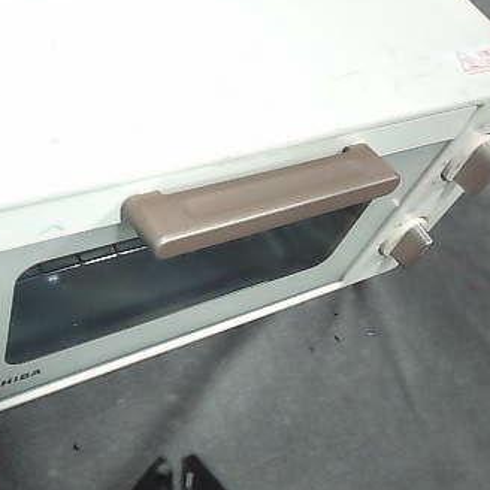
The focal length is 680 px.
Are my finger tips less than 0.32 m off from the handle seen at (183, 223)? yes
